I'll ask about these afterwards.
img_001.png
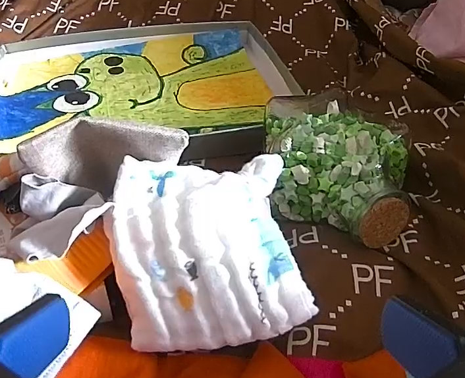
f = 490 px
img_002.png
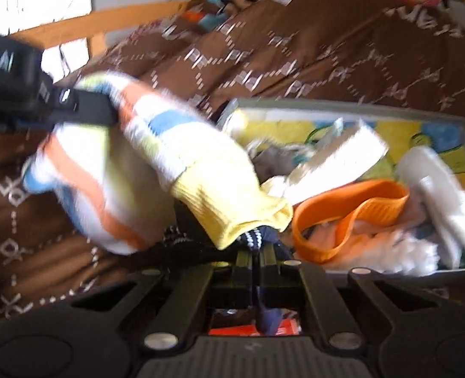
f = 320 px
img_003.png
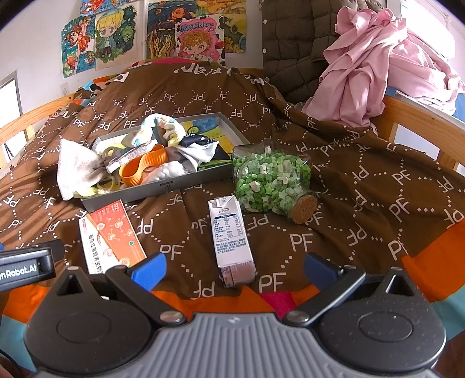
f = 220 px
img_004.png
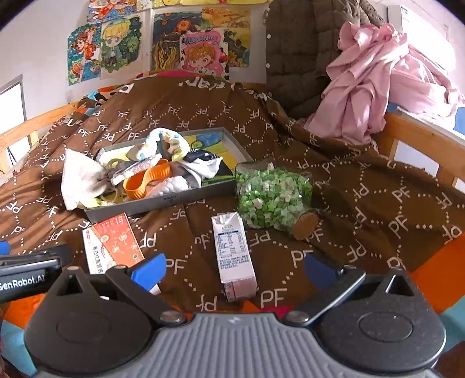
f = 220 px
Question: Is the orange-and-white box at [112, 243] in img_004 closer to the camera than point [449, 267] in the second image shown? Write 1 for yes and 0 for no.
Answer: 0

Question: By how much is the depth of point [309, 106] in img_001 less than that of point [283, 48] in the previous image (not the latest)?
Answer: 19.1 cm

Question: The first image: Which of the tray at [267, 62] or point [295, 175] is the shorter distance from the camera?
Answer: Point [295, 175]

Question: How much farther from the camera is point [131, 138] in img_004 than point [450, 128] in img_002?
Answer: 18.3 cm

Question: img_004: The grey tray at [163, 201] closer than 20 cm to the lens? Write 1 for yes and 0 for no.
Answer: 0

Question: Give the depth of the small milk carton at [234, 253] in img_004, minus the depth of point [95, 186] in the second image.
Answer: 9.8 cm

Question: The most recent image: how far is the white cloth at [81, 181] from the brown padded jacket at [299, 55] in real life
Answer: 79.6 cm

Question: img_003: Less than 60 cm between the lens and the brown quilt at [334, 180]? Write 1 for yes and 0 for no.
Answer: 1

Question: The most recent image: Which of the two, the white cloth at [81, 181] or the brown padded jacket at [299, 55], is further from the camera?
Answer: The brown padded jacket

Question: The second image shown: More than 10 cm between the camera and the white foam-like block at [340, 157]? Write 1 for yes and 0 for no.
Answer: 1

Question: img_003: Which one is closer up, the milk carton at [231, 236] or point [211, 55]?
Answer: The milk carton at [231, 236]

